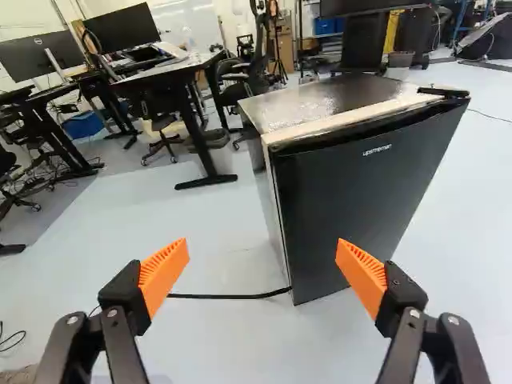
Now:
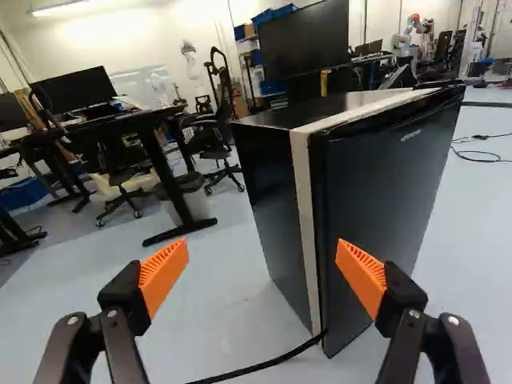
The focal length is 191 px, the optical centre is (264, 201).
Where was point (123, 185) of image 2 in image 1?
[163, 130]
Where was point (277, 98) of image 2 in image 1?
[331, 41]
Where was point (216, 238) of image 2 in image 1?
[233, 193]
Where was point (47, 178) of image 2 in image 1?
[102, 114]
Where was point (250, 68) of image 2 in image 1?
[303, 1]
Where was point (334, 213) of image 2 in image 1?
[290, 207]
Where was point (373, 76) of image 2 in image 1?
[461, 21]
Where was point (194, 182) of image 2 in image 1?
[219, 140]
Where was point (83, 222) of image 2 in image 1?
[132, 159]
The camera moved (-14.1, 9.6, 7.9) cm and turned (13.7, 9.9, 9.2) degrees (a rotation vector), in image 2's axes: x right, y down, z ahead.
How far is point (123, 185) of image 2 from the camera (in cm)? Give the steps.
Same point in image 1: (163, 130)
Lens distortion: small
Corrected for the turn = (163, 130) rotated by (-13.7, -9.9, -9.2) degrees = (115, 194)
Shift in y = 194 − 185 = 9 px, too small to triangulate
Depth by eye ≈ 219.6 cm
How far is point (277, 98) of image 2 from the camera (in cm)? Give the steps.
Same point in image 1: (331, 41)
Lens distortion: small
Corrected for the turn = (331, 41) rotated by (-13.7, -9.9, -9.2) degrees = (271, 106)
Shift in y = 106 − 98 = 8 px, too small to triangulate
Depth by eye ≈ 452.0 cm
